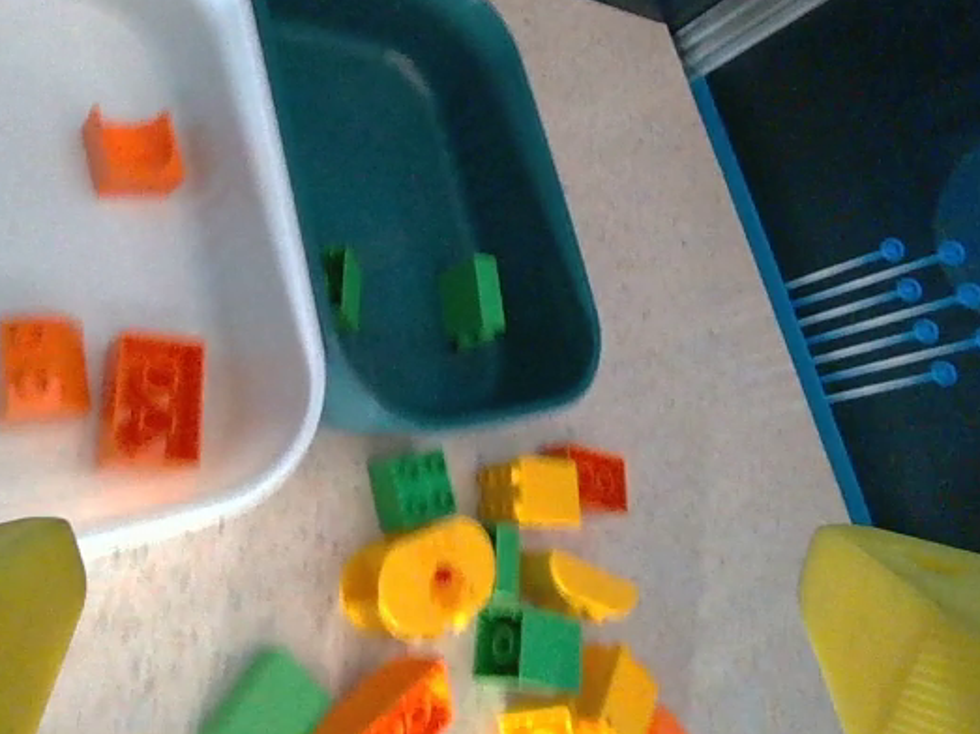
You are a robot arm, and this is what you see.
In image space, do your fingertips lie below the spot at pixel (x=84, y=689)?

no

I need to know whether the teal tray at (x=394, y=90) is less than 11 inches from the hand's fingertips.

no

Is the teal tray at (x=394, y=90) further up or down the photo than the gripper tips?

up

